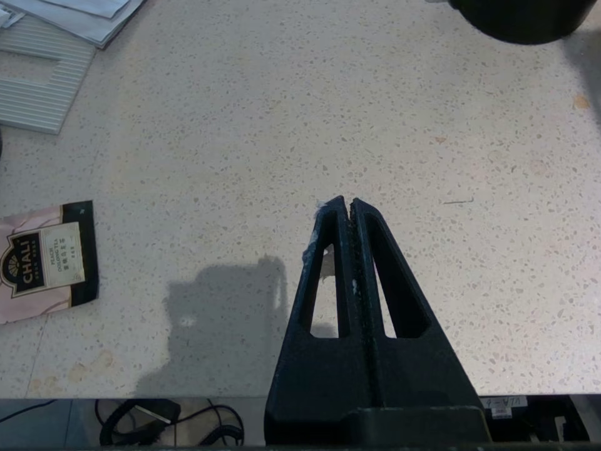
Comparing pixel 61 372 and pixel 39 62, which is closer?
pixel 61 372

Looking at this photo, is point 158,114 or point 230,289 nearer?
point 230,289

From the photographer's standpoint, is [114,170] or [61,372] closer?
[61,372]

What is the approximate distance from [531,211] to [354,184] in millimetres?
150

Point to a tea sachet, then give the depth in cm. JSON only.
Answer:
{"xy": [41, 260], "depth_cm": 34.3}

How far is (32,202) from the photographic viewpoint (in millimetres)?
369

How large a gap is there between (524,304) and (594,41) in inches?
10.57

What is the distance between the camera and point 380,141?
0.360 meters

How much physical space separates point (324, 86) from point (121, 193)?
211 mm

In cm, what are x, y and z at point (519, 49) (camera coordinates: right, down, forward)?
(21.1, -16.9, 38.0)

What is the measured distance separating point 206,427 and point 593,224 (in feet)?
3.419

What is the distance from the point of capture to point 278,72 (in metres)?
0.389

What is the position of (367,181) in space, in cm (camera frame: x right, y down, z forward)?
(5.8, -3.8, 34.9)

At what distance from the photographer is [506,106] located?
1.187 feet

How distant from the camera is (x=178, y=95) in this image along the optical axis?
1.276 ft

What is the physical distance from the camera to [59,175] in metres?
0.373

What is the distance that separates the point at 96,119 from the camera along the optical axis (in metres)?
0.387

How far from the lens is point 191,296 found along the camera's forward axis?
12.98 inches
